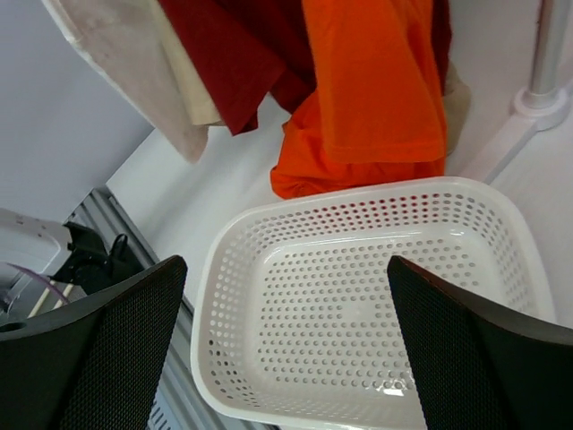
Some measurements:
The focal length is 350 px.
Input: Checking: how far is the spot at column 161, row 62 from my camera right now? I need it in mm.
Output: 371 mm
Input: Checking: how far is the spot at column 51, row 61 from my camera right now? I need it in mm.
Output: 628 mm
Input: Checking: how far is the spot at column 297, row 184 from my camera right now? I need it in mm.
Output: 517 mm
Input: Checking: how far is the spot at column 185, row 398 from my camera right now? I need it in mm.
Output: 469 mm
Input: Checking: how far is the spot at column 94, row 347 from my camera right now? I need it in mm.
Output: 81 mm
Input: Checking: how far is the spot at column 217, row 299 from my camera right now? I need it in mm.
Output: 440 mm
